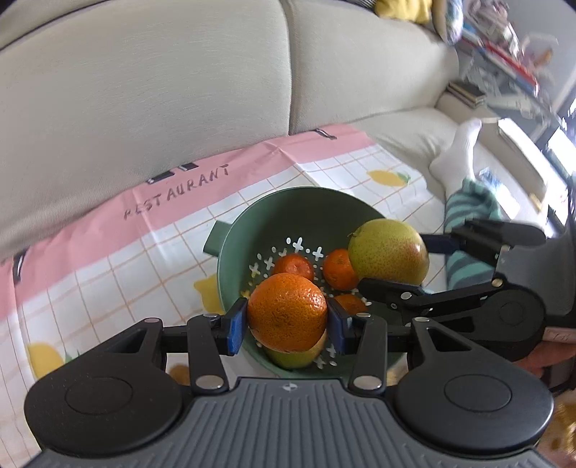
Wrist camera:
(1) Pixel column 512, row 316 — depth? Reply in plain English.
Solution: Pixel column 512, row 316 sits about 10.4 centimetres away.
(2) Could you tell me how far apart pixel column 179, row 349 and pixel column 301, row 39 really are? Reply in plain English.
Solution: Estimated: 52.2 centimetres.
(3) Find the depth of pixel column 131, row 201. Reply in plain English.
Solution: Maybe 31.9 centimetres.
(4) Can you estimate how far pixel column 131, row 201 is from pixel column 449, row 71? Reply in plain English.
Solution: Roughly 117.7 centimetres in a straight line.
